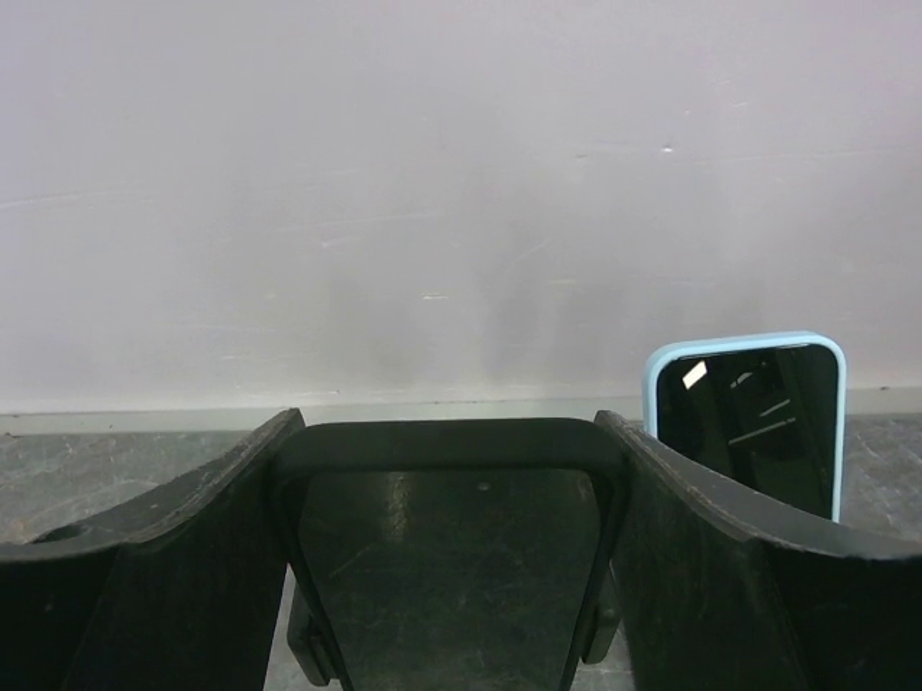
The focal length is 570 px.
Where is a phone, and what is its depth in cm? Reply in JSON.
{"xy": [751, 406], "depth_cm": 21.6}
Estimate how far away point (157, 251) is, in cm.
35.5
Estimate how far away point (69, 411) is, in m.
0.49
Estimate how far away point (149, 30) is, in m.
0.25
